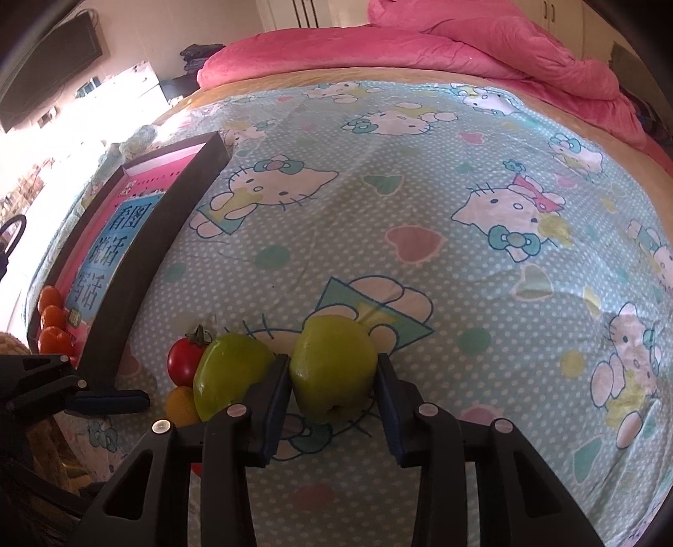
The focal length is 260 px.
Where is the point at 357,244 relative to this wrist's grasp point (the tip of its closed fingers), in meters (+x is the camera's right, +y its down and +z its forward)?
(0.014, -0.068, 0.031)

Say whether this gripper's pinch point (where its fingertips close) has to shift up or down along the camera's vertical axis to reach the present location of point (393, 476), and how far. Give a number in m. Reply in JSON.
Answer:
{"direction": "down", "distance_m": 0.045}

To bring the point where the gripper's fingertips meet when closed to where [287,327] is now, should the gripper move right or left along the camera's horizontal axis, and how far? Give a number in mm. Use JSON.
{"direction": "left", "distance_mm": 27}

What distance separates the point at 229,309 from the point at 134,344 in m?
0.090

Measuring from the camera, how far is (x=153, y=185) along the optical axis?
0.809 feet

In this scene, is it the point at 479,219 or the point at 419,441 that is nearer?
the point at 419,441

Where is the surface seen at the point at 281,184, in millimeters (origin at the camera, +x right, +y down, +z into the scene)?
(-44, -93, 204)

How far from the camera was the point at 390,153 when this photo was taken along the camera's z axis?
0.204 metres

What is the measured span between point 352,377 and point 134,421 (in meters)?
0.156

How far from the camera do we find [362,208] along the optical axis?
176 mm

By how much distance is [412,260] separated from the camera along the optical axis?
14.8cm

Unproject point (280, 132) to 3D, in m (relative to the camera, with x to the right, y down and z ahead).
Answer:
(-0.063, -0.192, 0.259)

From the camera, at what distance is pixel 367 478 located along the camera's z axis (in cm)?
9.5

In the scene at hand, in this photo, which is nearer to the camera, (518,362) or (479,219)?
(518,362)

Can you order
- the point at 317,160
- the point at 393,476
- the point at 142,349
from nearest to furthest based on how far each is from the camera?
the point at 393,476, the point at 142,349, the point at 317,160

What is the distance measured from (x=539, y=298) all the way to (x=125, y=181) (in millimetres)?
517

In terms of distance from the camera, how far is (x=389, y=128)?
0.229 metres

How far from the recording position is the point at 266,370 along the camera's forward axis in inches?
4.40

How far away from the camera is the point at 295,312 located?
14.6cm

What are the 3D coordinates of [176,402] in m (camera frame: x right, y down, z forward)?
(-0.081, 0.055, 0.107)

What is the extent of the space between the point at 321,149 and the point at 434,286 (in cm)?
17.7

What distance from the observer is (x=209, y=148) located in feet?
0.697

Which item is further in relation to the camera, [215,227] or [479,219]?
[215,227]

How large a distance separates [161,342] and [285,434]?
107 mm

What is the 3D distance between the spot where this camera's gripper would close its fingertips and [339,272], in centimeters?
5.5

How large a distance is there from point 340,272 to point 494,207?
0.415 ft

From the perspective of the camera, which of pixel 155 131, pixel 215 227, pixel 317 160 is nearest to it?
pixel 215 227
